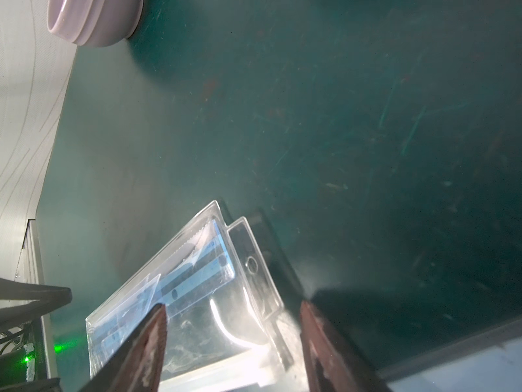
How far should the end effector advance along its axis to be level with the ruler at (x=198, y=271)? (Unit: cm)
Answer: 4.7 cm in the pointing direction.
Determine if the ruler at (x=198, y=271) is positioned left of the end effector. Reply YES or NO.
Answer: YES
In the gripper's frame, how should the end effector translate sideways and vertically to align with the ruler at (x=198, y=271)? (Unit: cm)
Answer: It's 2.3 cm left and 2.3 cm down in the gripper's frame.
